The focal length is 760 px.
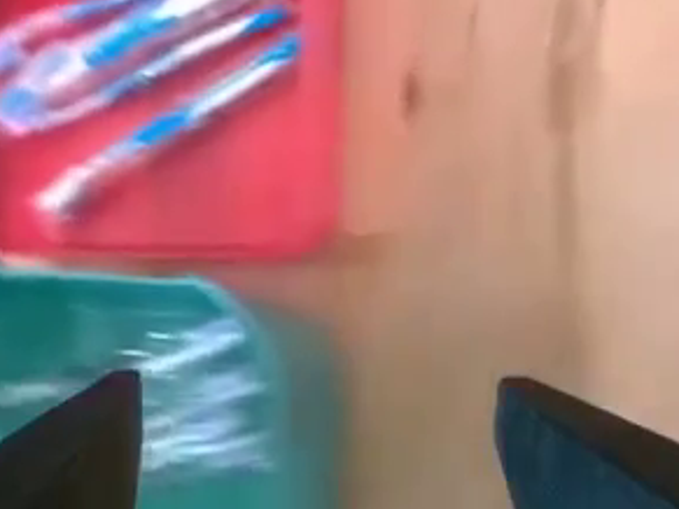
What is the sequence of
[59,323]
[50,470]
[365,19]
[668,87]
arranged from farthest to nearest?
1. [59,323]
2. [365,19]
3. [668,87]
4. [50,470]

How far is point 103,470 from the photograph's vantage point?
8.5 centimetres

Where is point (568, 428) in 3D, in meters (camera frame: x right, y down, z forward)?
(0.026, 0.020, 0.090)

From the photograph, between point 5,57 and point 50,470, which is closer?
point 50,470

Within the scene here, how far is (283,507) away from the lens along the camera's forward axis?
10.35 inches

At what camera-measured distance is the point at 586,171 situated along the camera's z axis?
13.49 inches

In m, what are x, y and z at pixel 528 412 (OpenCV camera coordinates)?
(0.023, 0.020, 0.098)

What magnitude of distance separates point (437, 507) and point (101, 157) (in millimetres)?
251

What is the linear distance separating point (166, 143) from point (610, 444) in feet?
1.146

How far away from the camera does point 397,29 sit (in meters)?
0.373

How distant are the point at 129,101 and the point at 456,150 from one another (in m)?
0.182

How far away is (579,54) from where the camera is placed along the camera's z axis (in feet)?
1.135

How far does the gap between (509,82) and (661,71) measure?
6.1 centimetres

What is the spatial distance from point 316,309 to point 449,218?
0.079 m

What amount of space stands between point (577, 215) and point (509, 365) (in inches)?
2.84

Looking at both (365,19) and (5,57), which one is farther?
(5,57)

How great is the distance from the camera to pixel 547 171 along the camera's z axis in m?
0.348

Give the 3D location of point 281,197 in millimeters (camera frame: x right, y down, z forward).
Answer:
(-31, -29, 388)

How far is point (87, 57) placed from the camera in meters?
0.401

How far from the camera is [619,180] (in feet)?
1.110

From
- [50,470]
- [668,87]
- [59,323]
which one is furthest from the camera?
[59,323]

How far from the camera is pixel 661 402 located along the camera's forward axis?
329 mm

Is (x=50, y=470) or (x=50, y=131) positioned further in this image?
(x=50, y=131)
